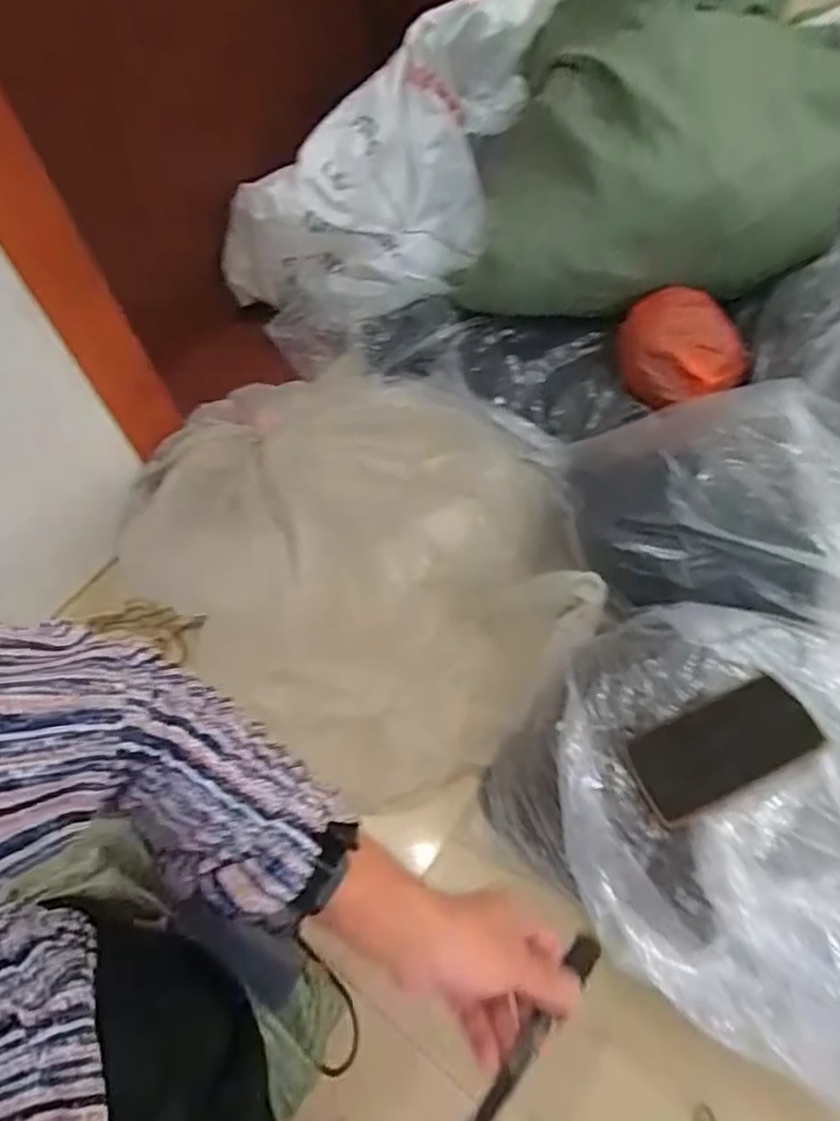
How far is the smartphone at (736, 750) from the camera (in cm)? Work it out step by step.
Opposite edges: (638, 790), (803, 706)
Actual span across the line of sight ~ 16.0 cm
Apparent span = sqrt((803 - 638)**2 + (790 - 706)**2) = 185 px
Focal length ~ 660 px
Depth = focal length * actual span / apparent span = 660 * 16.0 / 185 = 57.1 cm
